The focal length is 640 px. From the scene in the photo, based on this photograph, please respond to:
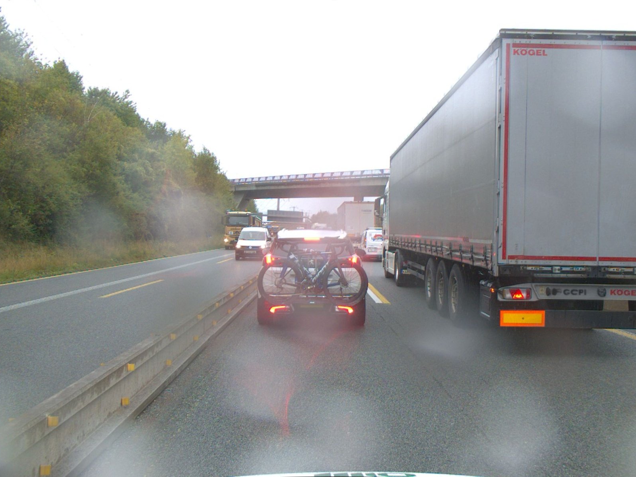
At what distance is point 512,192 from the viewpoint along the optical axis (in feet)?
25.8

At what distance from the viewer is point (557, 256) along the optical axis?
7808mm

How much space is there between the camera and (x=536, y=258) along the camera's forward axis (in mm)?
7834

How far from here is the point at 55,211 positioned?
28680 millimetres

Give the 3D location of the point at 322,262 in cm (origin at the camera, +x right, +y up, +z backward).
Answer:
(8, -34, -952)

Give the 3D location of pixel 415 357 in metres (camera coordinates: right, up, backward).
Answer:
(1.24, -1.44, -8.11)

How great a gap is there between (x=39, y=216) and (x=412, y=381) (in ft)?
86.1

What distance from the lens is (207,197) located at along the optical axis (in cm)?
7367

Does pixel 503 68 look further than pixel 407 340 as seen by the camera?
No

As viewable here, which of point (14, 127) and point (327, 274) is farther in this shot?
point (14, 127)

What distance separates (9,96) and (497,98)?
1263 inches

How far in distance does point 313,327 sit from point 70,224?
88.6 feet

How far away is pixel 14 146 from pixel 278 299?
853 inches

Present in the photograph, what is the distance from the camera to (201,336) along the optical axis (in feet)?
26.6

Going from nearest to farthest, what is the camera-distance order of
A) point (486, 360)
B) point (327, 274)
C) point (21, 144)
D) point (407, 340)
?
point (486, 360)
point (407, 340)
point (327, 274)
point (21, 144)

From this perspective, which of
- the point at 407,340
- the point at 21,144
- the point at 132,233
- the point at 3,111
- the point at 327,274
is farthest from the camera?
the point at 132,233

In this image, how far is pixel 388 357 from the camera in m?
8.12

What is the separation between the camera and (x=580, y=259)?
25.6 ft

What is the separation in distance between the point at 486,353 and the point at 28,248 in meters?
23.7

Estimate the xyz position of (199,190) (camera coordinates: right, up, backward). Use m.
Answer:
(-12.73, 4.91, -69.45)

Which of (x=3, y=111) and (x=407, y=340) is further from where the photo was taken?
(x=3, y=111)

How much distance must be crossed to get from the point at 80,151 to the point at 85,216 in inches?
140

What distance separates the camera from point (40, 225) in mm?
30813
